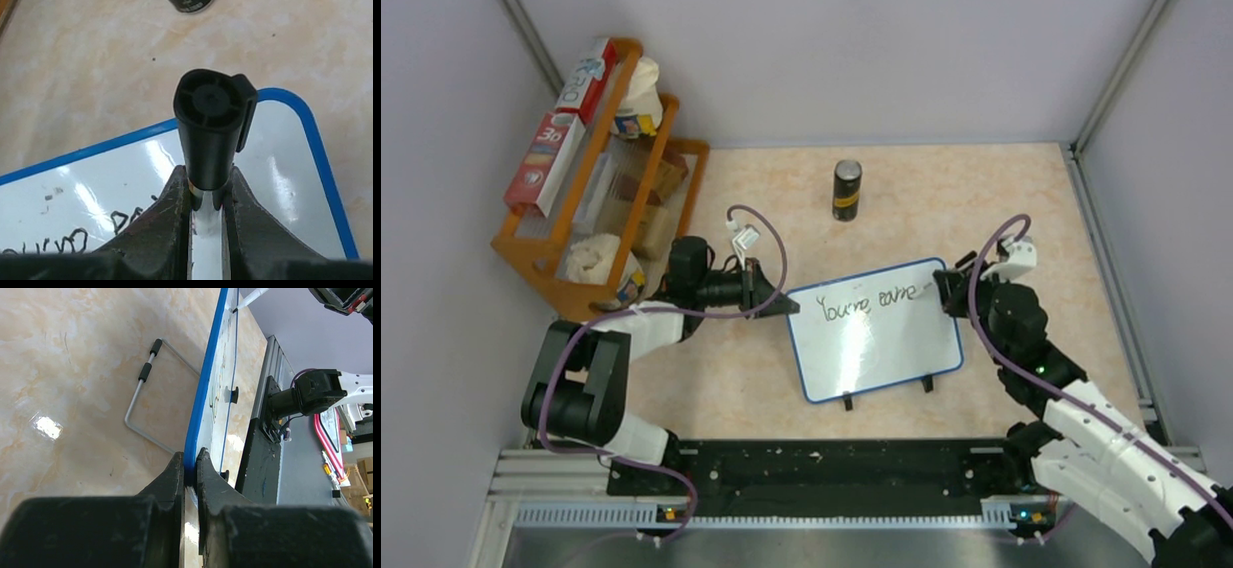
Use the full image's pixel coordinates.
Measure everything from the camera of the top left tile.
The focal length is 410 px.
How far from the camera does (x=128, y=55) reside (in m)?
0.480

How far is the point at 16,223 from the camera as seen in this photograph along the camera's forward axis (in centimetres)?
27.9

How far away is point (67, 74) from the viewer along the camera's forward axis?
52.3 centimetres

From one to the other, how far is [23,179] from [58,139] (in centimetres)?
22.3

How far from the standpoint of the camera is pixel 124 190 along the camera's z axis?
0.237 meters

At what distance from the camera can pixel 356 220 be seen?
28.8 centimetres

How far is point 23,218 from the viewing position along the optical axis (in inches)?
10.83

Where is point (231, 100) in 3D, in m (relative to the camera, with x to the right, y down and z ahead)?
(0.008, -0.007, 0.072)

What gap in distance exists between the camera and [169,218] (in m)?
0.099

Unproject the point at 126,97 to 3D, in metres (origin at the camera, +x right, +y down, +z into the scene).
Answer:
(-0.064, -0.047, 0.455)

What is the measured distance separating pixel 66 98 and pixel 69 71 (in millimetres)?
40

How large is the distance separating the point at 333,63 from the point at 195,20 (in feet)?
0.561

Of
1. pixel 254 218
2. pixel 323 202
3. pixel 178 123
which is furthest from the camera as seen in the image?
pixel 323 202

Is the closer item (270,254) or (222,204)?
(270,254)

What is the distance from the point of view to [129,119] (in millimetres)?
439

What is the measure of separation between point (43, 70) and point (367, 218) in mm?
440

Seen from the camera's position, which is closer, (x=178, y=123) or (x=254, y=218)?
(x=178, y=123)
